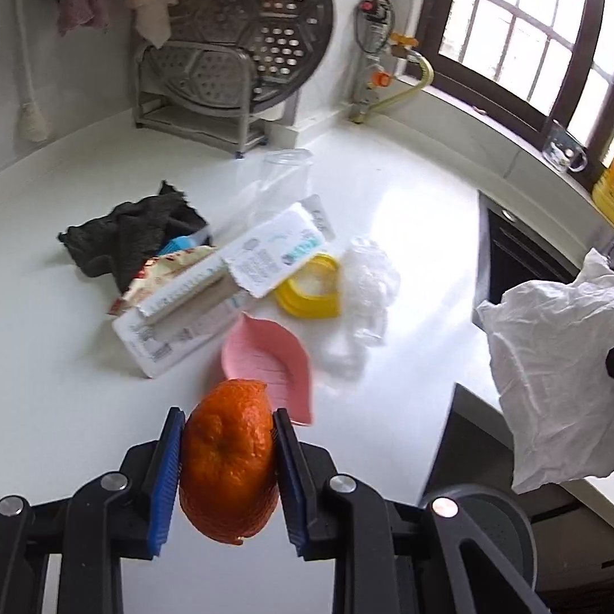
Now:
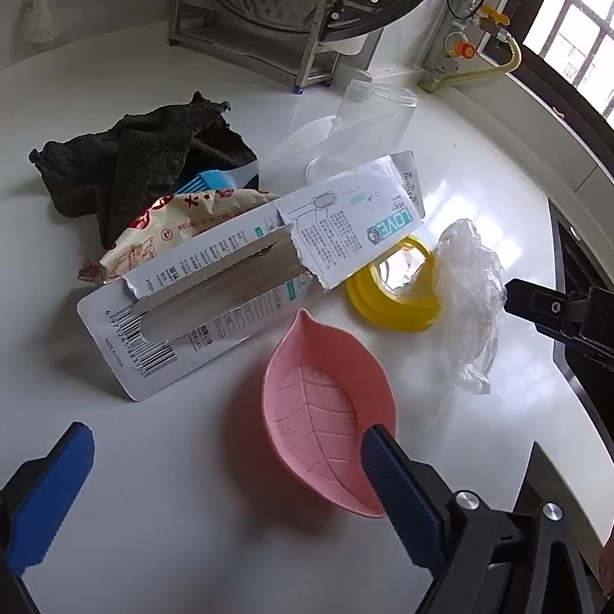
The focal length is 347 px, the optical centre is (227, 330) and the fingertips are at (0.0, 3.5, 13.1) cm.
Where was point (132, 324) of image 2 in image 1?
[145, 332]
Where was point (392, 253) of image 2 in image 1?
[306, 268]
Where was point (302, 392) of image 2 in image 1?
[251, 362]
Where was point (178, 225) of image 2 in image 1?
[164, 274]
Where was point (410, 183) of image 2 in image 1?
[318, 217]
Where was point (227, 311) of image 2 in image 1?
[199, 319]
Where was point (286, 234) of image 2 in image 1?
[228, 269]
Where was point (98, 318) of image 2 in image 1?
[125, 330]
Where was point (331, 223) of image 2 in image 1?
[257, 258]
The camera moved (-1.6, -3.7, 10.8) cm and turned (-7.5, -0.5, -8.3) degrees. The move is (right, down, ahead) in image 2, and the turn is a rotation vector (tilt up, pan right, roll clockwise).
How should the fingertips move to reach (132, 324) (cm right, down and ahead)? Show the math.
Match in image 1: (145, 332)
Lens distortion: small
Corrected for the turn = (145, 332) rotated by (7.5, 0.5, 8.3) degrees = (151, 275)
Shift in y = 275 - 324 = -49 px
Pixels from centre = 275 - 330 = -55 px
Depth = (focal length * move down - pixels from centre * move ahead) / shift = (347 * (-3.7) - (-55) * 10.8) / (-49) = (-1283.9 - (-594)) / (-49) = -689.9 / (-49) = 14.1 cm
Right of the camera = (x - centre x) * depth / focal length = (132 - 227) * 14.1 / 347 = -3.9 cm
Down from the camera = (y - centre y) * depth / focal length = (324 - 330) * 14.1 / 347 = -0.2 cm
Offset = (right, down, depth) - fingertips = (-3.9, -0.2, 14.1) - (0.0, 3.5, 13.1) = (-3.9, -3.7, 1.0) cm
Between the fingers? no
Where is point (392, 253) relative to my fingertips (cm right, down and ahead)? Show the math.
Match in image 1: (306, 268)
Lens distortion: too large to triangulate
Depth by eye ≈ 20.0 cm
Right of the camera ≈ 10.5 cm
Down from the camera ≈ -4.9 cm
Offset = (right, down, depth) - fingertips = (10.5, -4.9, 20.0) - (0.0, 3.5, 13.1) = (10.5, -8.4, 6.9) cm
Between the fingers? no
